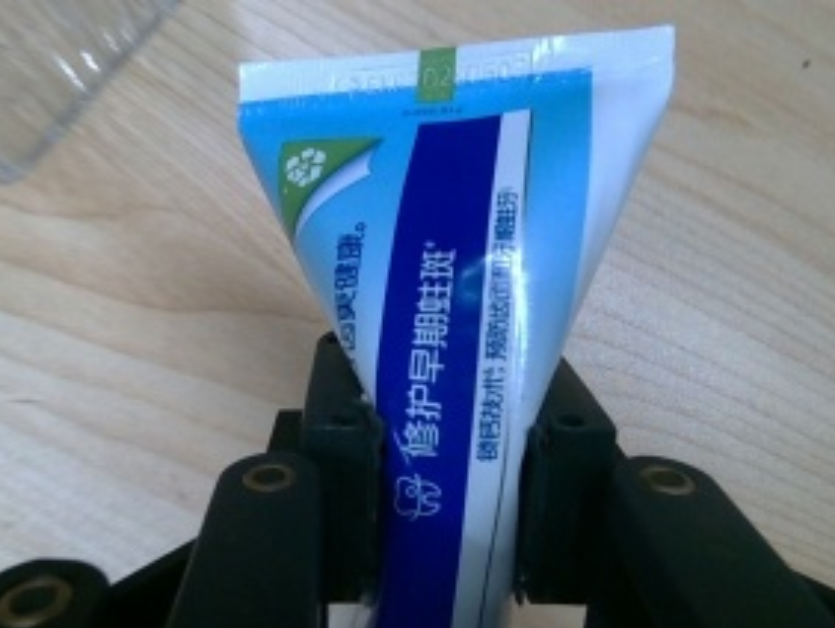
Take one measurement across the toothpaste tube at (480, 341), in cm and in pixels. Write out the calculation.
True span ≈ 7.2 cm
Opposite edges: (454, 48), (504, 609)
Span in pixels = √((504 − 454)² + (609 − 48)²) = 563 px
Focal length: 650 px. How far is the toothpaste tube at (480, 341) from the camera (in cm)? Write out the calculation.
Distance = focal length × true span / span in pixels = 650 × 7.2 / 563 = 8.3 cm
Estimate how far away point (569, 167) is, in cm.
7.9
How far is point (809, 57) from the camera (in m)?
0.16
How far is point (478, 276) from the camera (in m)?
0.08
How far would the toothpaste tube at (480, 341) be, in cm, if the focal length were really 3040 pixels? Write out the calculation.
Distance = focal length × true span / span in pixels = 3040 × 7.2 / 563 = 38.9 cm
